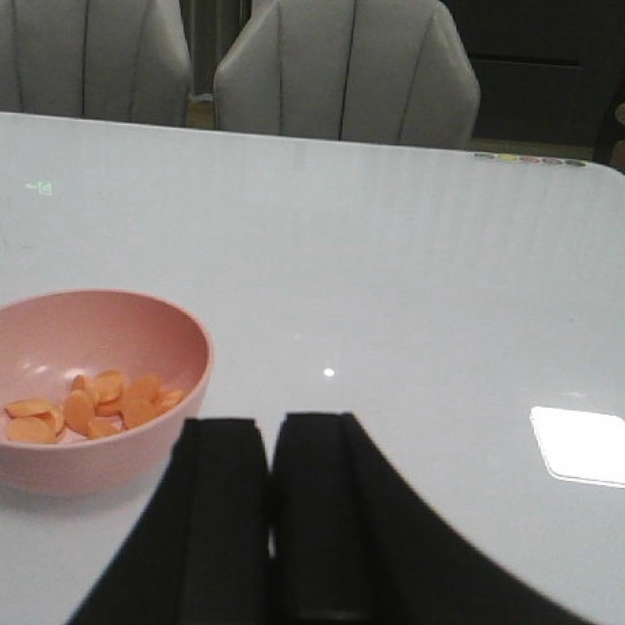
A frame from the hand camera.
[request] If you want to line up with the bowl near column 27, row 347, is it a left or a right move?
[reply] Left
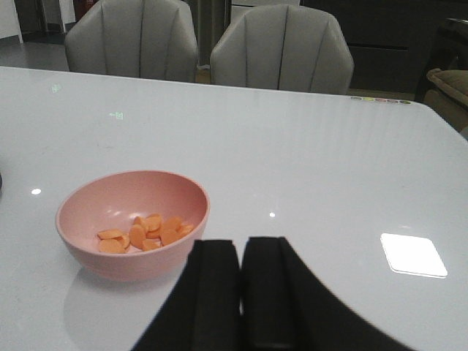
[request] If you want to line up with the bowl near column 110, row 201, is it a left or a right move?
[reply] Left
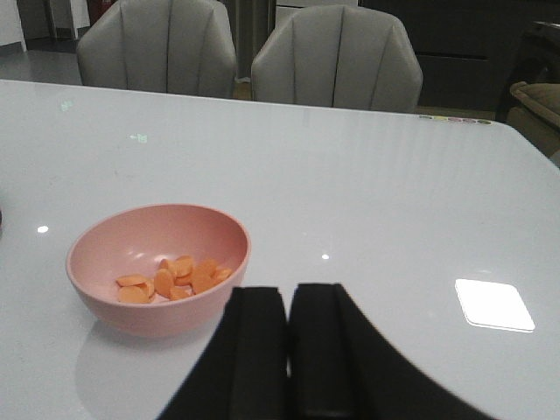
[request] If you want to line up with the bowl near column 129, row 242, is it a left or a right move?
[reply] Left
